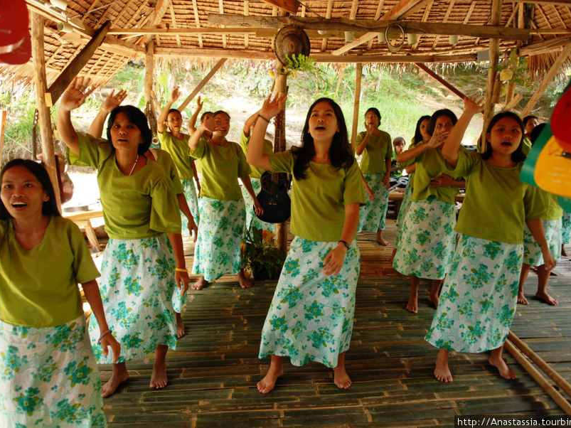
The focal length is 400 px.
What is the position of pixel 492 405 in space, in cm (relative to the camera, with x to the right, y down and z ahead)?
(123, 114, 239)

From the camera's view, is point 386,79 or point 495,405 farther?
point 386,79

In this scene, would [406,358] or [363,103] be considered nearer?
[406,358]

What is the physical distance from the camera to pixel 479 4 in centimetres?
577

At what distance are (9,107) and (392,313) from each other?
11854 millimetres

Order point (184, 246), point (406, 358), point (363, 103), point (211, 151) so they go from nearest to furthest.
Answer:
point (406, 358) < point (211, 151) < point (184, 246) < point (363, 103)

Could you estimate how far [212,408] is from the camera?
231cm

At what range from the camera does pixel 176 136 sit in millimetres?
4441

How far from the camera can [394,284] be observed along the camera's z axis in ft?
14.0

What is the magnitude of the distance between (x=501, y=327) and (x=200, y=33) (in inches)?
194

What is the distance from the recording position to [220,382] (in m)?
2.56

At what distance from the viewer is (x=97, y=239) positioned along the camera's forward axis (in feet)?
18.7

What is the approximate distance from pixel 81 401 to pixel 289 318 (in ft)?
3.85

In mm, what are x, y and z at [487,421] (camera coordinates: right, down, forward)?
(1133, 1167, 2260)

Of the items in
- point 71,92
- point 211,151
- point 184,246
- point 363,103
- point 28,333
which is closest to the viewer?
point 28,333

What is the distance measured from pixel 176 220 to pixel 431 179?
2258mm

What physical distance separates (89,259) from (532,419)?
253 cm

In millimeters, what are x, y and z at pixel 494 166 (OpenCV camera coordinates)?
(1262, -286, 2434)

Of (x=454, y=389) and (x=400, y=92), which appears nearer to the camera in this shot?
(x=454, y=389)

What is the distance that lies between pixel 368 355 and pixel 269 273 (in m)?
1.65

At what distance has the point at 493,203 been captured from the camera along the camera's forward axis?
241cm

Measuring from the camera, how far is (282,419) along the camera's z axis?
2.23 metres

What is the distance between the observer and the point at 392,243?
5848 mm
